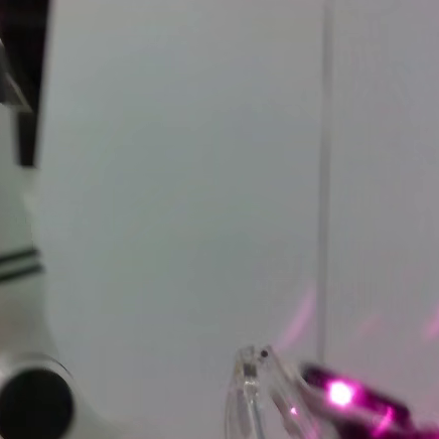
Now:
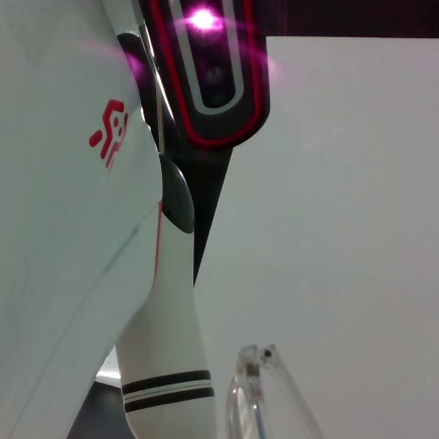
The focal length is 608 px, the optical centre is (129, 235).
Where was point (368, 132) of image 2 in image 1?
out of view
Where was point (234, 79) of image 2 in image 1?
out of view
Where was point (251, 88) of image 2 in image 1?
out of view
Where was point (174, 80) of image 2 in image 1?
out of view
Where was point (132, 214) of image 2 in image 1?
out of view
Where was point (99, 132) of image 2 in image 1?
out of view
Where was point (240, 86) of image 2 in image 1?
out of view
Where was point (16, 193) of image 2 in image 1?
out of view
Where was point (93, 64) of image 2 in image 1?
out of view
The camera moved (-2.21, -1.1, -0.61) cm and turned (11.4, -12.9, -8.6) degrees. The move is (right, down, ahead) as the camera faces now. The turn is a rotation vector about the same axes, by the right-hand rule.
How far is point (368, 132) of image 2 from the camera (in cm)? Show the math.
Same point in image 1: out of view, so can't triangulate
Depth ~ 91.9 cm
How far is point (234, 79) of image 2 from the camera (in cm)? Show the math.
Same point in image 1: out of view, so can't triangulate
Depth ~ 29.3 cm
